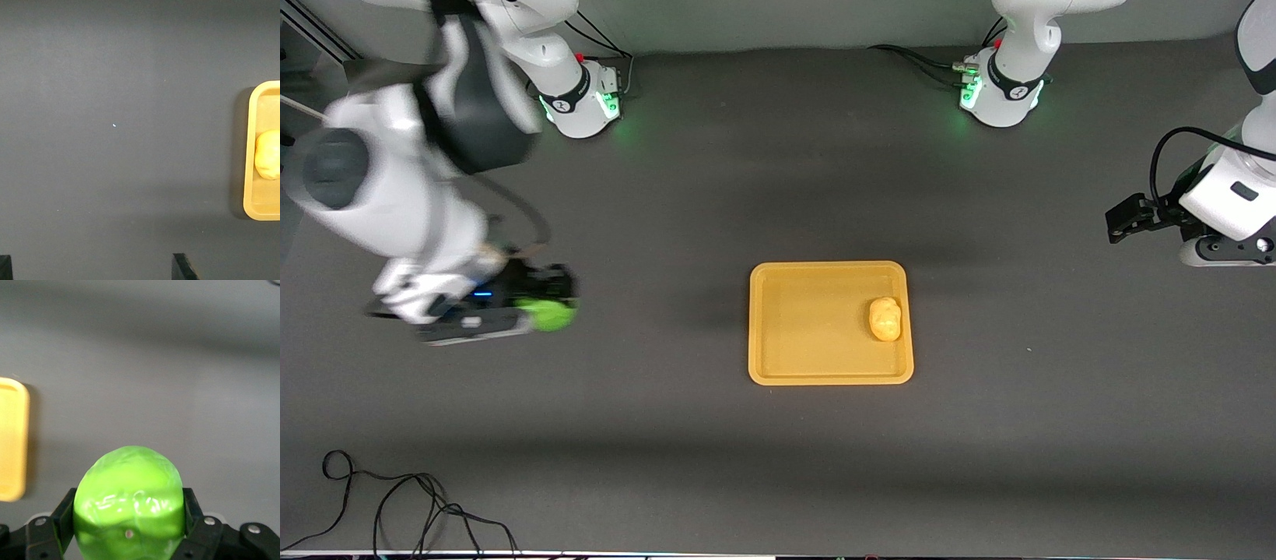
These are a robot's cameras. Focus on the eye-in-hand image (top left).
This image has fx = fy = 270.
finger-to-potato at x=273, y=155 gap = 445 mm
